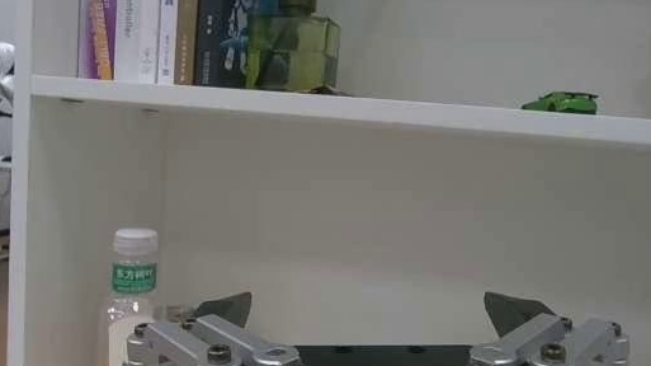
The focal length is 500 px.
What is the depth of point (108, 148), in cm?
57.3
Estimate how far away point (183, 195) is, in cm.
69.2
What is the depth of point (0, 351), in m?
2.147
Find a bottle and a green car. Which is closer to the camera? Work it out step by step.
Bottle: at (128, 308), depth ≈ 47.2 cm
Green car: at (579, 103), depth ≈ 41.5 cm
Comparison: 41.5 < 47.2
Closer: green car
